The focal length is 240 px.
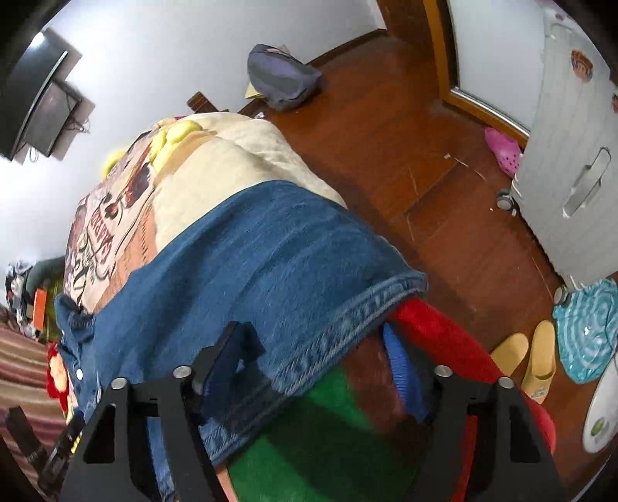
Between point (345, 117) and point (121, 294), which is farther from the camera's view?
point (345, 117)

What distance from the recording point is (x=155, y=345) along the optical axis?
0.121 m

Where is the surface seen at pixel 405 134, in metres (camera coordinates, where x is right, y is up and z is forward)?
(0.365, 0.490, 0.775)

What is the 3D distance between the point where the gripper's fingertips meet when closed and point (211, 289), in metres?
0.066

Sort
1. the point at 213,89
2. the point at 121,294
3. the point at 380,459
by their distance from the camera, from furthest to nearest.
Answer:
the point at 213,89 > the point at 121,294 > the point at 380,459

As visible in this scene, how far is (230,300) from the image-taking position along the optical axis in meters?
0.126

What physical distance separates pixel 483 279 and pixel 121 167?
3.654ft

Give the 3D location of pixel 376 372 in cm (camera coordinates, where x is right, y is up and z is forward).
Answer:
(2.7, -4.6, 8.8)

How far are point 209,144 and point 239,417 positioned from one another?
0.905 ft

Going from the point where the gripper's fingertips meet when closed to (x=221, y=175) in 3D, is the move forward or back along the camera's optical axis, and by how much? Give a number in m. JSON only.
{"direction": "forward", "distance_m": 0.075}

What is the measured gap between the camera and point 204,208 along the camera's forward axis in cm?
19.2

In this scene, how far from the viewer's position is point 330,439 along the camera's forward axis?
0.074 metres

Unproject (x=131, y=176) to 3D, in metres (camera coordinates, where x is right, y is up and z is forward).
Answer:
(-0.376, 0.175, 0.366)

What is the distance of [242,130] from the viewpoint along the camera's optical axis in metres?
0.410

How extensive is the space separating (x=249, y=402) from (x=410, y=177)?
0.801 meters

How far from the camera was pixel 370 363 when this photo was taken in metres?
0.090

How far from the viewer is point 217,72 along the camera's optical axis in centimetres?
98.9

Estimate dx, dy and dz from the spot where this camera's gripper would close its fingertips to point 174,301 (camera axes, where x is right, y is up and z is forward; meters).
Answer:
(-0.090, 0.010, 0.005)

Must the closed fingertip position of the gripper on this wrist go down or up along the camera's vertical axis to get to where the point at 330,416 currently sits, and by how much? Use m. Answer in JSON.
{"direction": "down", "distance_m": 0.025}

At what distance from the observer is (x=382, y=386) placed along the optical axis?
84 mm

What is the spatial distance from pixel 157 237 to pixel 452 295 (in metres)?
0.653

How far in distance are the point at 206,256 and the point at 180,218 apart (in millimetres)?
83

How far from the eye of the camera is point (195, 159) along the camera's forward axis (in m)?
0.237

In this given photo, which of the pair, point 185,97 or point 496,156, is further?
point 185,97

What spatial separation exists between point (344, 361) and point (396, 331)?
0.082 feet

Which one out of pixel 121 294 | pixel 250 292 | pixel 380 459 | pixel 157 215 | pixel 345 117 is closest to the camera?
pixel 380 459

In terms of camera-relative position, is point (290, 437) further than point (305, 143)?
No
